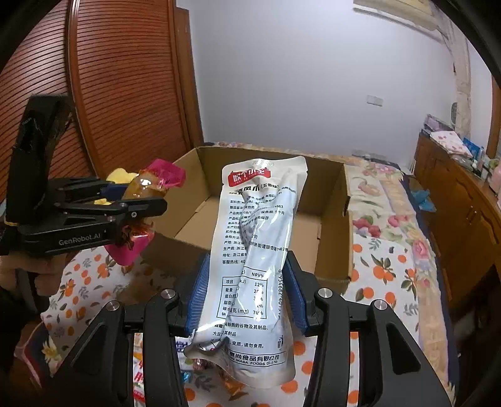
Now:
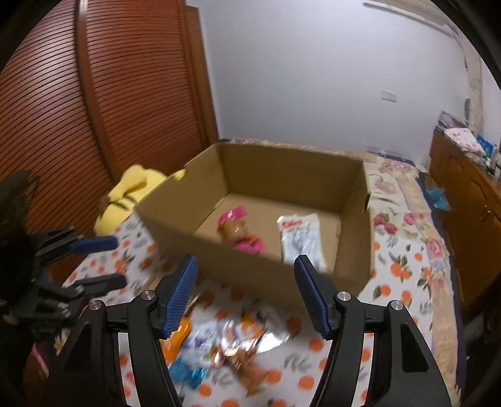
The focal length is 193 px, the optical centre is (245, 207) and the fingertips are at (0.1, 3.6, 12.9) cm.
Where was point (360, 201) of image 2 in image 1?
[340, 203]
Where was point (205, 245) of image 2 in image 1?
[187, 248]
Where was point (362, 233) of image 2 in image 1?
[342, 236]
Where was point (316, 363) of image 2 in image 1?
[298, 366]
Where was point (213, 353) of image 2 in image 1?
[195, 357]
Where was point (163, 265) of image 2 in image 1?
[144, 269]
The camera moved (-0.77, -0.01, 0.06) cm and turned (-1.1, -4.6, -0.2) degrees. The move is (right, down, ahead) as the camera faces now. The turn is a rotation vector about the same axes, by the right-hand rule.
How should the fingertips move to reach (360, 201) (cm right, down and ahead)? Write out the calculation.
In image 1: (340, 203)
Lens distortion: too large to triangulate
Estimated depth ≈ 24.3 cm
Right of the camera ≈ 16.6 cm
Down from the camera ≈ -0.9 cm
Offset = (right, down, depth) - fingertips = (16.6, -0.9, 24.3) - (0.1, 3.6, 12.9) = (16.5, -4.5, 11.4) cm
Between the fingers? no
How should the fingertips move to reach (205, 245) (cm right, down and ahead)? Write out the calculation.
In image 1: (187, 248)
Lens distortion: small
Without the rotation = (187, 248) rotated by (1.1, 4.6, 0.2) degrees = (204, 243)
Parallax in y = 243 - 245 = -2 px, too small to triangulate
Estimated depth ≈ 20.4 cm
Right of the camera ≈ -4.4 cm
Down from the camera ≈ 4.2 cm
Offset = (right, down, depth) - fingertips = (-4.4, 4.2, 20.4) - (0.1, 3.6, 12.9) = (-4.5, 0.6, 7.5) cm
Between the fingers? no
